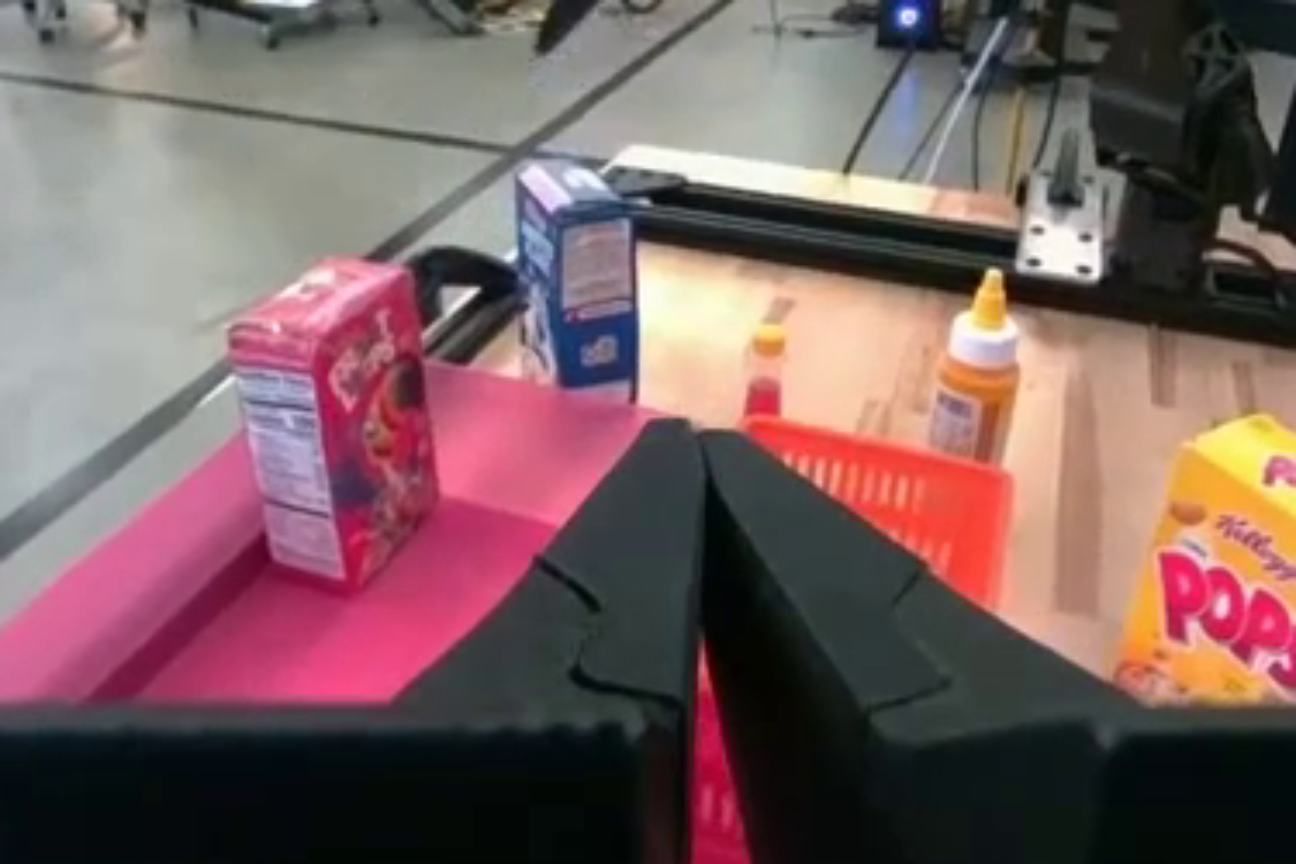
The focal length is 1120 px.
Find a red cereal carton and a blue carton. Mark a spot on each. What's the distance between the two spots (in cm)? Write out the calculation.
Red cereal carton: at (326, 347), depth ≈ 41.6 cm
Blue carton: at (571, 216), depth ≈ 52.5 cm
Gap across the image ≈ 10.4 cm
Depth gap = 52.5 − 41.6 = 10.9 cm
Straight-line distance = √(gap across the image² + depth gap²) = √(10.4² + 10.9²) = 15.1 cm
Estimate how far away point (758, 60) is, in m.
4.19
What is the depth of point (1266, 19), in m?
0.88
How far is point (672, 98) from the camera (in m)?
3.76
